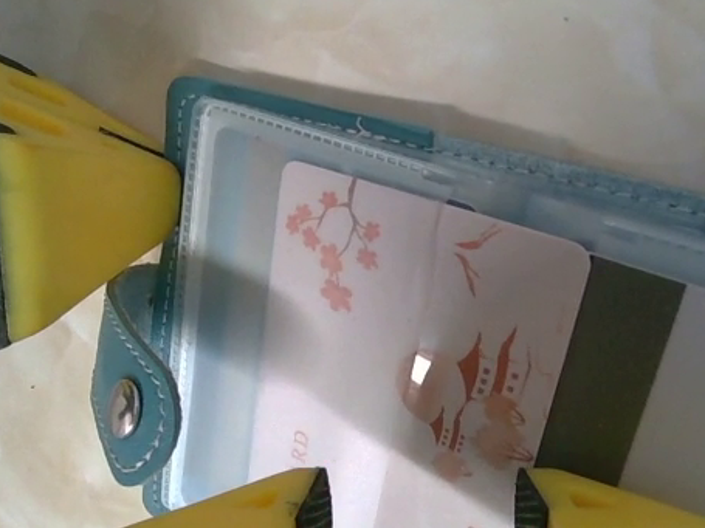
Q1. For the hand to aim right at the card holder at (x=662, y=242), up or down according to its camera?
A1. up

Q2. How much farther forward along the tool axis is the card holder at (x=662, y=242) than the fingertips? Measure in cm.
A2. approx. 1.1 centimetres

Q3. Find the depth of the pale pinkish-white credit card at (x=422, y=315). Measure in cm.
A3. approx. 10.4 centimetres

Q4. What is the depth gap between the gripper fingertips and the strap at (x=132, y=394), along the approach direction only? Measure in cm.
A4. approx. 1.9 centimetres

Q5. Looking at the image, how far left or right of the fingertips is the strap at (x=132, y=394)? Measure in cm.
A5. 5.2 centimetres left

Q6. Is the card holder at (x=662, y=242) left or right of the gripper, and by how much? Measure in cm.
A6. 3.4 centimetres right

